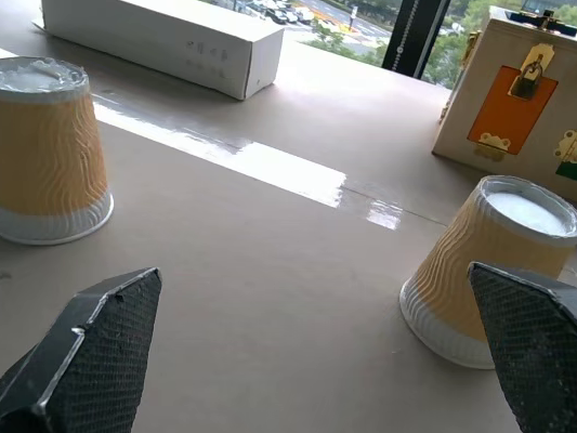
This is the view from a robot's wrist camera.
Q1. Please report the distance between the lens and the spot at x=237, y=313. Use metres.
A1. 0.225 m

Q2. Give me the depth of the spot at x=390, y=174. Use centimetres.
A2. 37.8 cm

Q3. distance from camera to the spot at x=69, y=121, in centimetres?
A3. 21.9 cm

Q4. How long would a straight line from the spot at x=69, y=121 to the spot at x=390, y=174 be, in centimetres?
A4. 25.7 cm

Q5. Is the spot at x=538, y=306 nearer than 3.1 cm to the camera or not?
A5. no

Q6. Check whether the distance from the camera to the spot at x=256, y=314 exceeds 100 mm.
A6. yes

